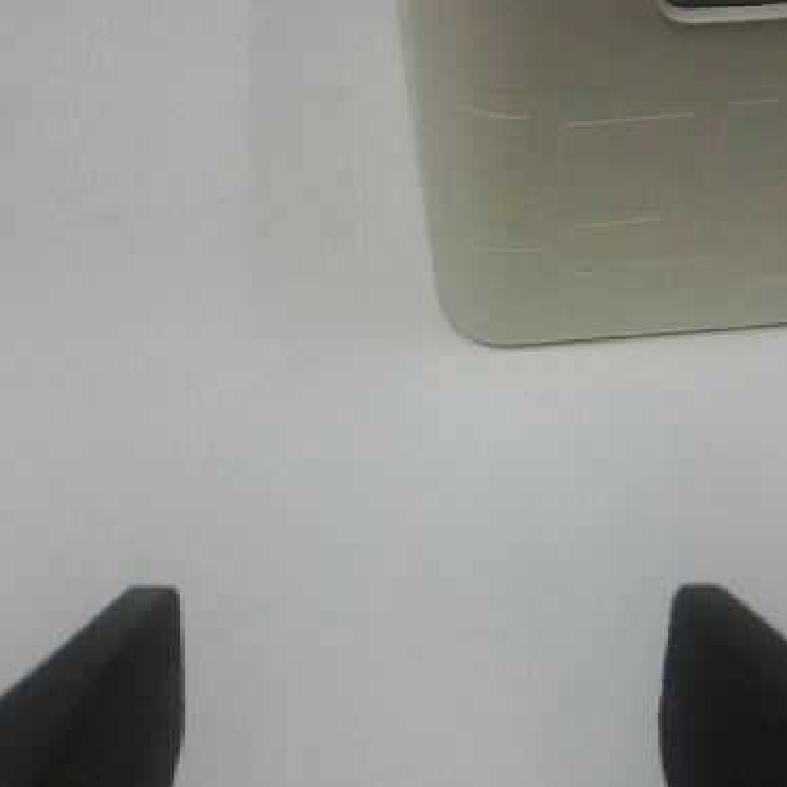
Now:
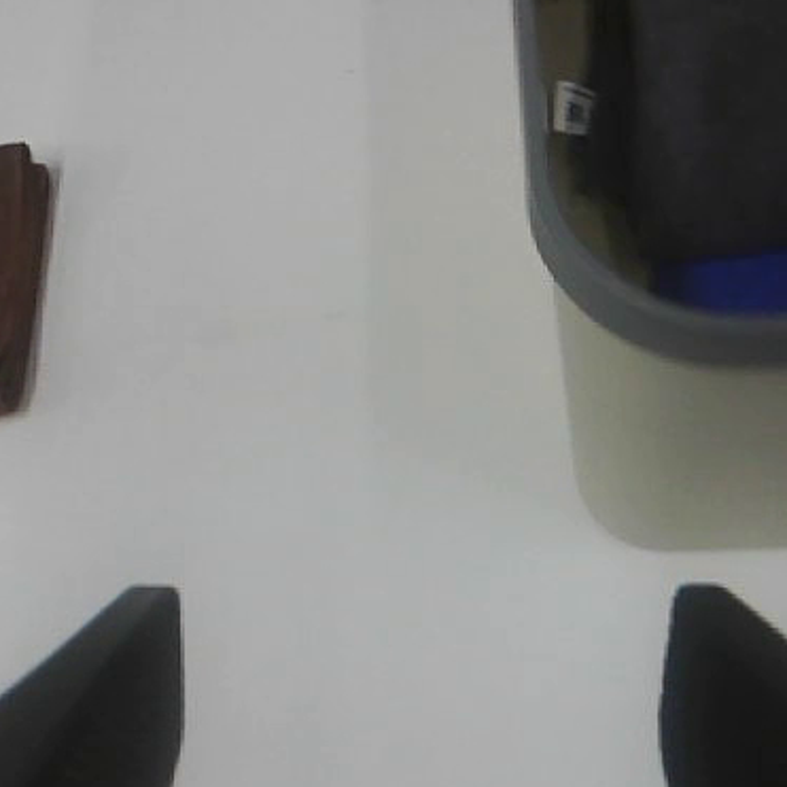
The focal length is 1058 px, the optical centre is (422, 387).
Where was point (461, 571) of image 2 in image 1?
[333, 381]
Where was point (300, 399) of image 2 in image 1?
[183, 261]
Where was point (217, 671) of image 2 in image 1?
[94, 467]
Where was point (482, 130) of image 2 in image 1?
[354, 74]
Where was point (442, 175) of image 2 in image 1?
[318, 104]
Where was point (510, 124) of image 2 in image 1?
[379, 70]
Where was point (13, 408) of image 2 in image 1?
out of view
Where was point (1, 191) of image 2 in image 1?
out of view
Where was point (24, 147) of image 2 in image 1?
out of view
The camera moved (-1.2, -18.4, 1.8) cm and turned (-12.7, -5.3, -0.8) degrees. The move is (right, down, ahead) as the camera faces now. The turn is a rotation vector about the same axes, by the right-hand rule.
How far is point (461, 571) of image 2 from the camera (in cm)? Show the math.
Match in image 1: (333, 381)
Lens distortion: small
Without the rotation = (333, 381) rotated by (12.7, 5.3, 0.8) degrees = (432, 142)
Disparity in y = 142 - 571 = -429 px
Pixels from centre = 142 - 387 = -245 px
Depth = (focal length * move down - pixels from centre * move ahead) / disparity = (1058 * (-18.4) - (-245) * 1.8) / (-429) = (-19467.2 - (-441)) / (-429) = -19026.2 / (-429) = 44.4 cm
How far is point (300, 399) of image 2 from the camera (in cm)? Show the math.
Match in image 1: (183, 261)
Lens distortion: small
Without the rotation = (183, 261) rotated by (12.7, 5.3, 0.8) degrees = (278, 14)
Disparity in y = 14 - 399 = -385 px
Pixels from centre = 14 - 387 = -373 px
Depth = (focal length * move down - pixels from centre * move ahead) / disparity = (1058 * (-18.4) - (-373) * 1.8) / (-385) = (-19467.2 - (-671.4)) / (-385) = -18795.8 / (-385) = 48.8 cm
